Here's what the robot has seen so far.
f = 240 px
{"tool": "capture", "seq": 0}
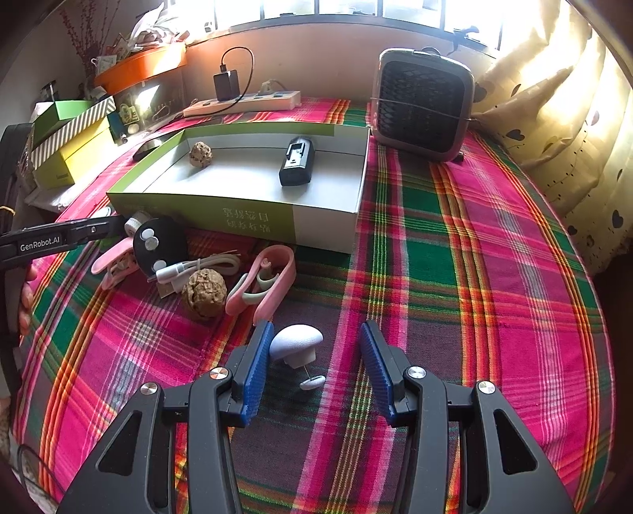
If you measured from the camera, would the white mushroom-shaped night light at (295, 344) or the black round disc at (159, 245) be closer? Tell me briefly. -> The white mushroom-shaped night light, it seems.
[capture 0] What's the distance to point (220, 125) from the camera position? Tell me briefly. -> Looks like 24.5 cm.
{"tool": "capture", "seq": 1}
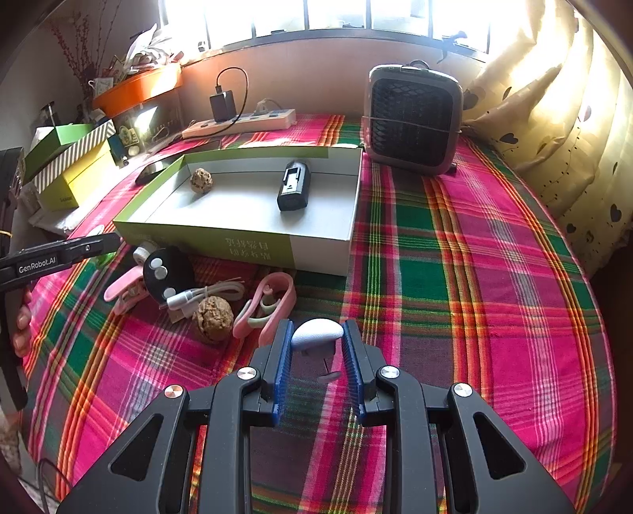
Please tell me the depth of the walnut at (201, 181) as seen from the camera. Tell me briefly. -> Estimated at 24.3 cm.
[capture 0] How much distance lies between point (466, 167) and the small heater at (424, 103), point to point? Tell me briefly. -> Somewhere around 10.7 cm.
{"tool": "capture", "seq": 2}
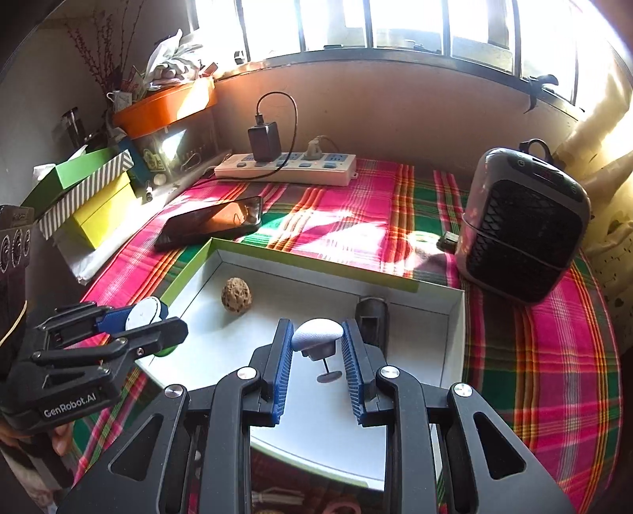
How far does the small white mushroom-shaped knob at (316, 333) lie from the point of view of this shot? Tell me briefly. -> That's 10.4 cm.
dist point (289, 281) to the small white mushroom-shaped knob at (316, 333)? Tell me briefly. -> Best guess: 12.7 cm.
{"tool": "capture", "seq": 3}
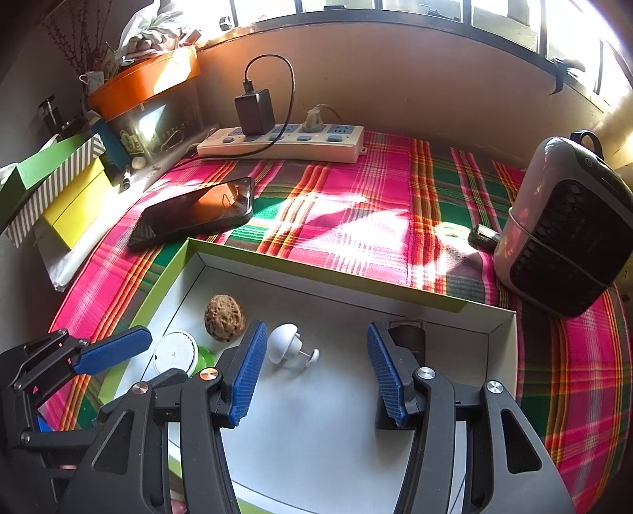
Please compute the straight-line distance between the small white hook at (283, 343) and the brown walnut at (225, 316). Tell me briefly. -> Looks like 4.1 cm.
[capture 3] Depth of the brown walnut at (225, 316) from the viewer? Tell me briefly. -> Looks like 14.0 cm.
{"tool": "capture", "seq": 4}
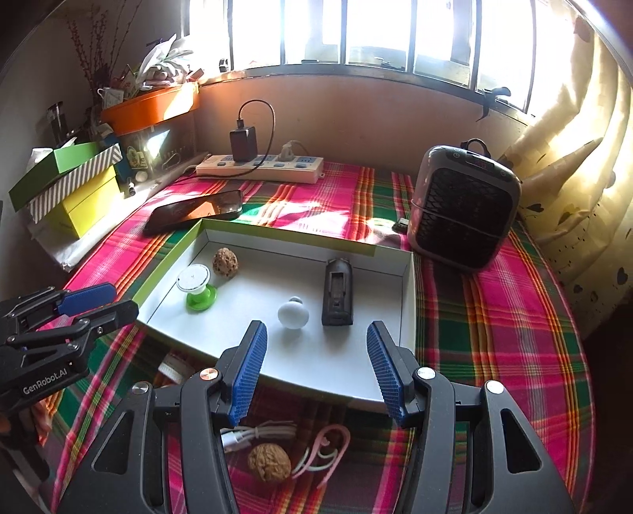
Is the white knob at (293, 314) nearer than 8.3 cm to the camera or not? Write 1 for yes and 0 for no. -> 0
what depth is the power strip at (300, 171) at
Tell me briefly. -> Around 39.4 cm.
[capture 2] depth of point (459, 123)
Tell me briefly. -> 32.2 cm, roughly.
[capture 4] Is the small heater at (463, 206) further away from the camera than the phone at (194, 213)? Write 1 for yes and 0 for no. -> 0
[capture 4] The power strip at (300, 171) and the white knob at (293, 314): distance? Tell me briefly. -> Straight line: 28.4 cm.
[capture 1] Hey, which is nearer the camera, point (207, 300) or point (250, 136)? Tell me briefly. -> That's point (207, 300).
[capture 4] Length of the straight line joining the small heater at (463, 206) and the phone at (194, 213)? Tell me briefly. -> roughly 34.4 cm
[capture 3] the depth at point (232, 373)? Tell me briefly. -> Around 7.7 cm.
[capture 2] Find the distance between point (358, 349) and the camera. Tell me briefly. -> 9.3 cm from the camera.
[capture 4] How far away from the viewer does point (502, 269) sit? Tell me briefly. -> That's 26.3 cm.
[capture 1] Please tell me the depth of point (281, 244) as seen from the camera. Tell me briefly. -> 15.9 cm or so.
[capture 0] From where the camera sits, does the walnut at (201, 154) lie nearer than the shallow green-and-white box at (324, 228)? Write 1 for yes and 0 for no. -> 0
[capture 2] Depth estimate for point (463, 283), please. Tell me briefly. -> The depth is 20.7 cm.
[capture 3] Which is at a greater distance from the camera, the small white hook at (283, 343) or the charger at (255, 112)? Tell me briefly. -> The charger is farther.
